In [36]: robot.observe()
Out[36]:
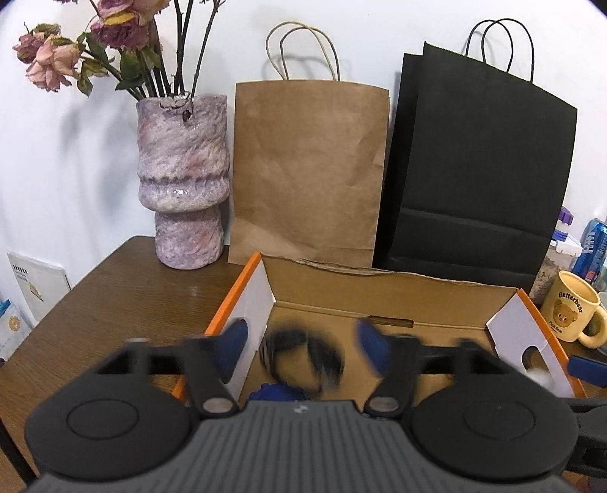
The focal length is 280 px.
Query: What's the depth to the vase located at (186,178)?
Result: About 31 cm.
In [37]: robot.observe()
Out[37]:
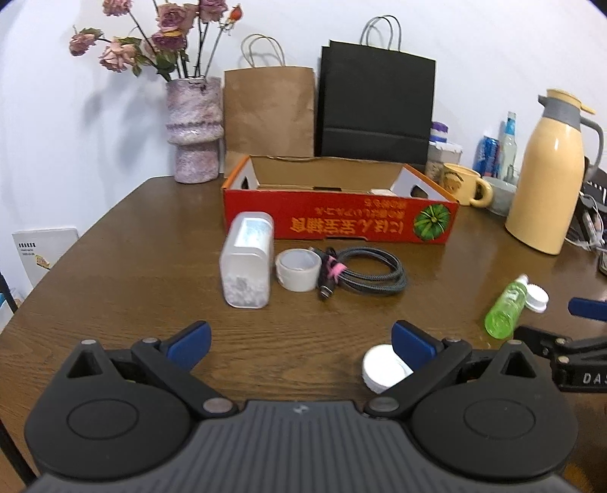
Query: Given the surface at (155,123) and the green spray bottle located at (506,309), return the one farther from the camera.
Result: The surface at (155,123).
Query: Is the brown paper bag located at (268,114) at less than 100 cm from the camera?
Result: Yes.
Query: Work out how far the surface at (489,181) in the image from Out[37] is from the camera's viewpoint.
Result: About 58 cm.
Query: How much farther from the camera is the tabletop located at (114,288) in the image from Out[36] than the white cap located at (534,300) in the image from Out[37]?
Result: 7 cm.
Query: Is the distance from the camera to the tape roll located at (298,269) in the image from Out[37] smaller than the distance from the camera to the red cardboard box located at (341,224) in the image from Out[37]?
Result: Yes.
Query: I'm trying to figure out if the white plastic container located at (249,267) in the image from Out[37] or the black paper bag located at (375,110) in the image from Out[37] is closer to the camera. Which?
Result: The white plastic container.
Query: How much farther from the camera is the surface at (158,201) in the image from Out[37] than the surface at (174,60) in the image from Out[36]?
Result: 16 cm.
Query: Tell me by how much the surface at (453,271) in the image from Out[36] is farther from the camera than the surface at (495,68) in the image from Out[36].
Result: About 12 cm.
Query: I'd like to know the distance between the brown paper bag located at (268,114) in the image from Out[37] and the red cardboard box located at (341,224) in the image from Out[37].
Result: About 36 cm.
